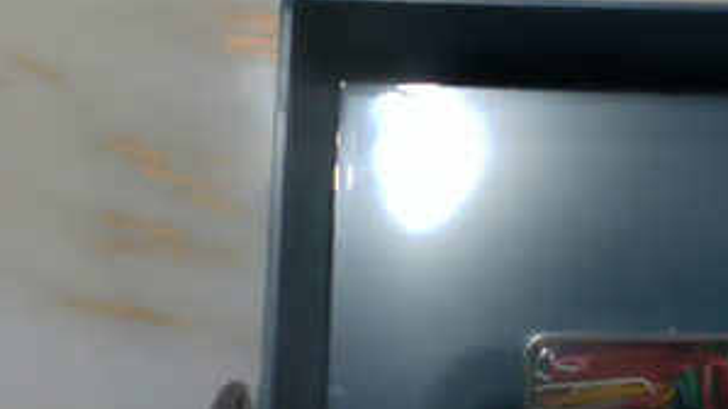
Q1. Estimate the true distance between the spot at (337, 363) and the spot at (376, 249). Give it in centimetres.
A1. 2.9

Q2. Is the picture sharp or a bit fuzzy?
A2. Fairly blurry

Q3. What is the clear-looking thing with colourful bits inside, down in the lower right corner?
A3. It looks like a small clear case holding colourful wires or similar thin pieces.

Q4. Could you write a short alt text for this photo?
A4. A blurry overhead view of part of a dark, shiny tray-like container on a pale surface with orange-brown streaks.

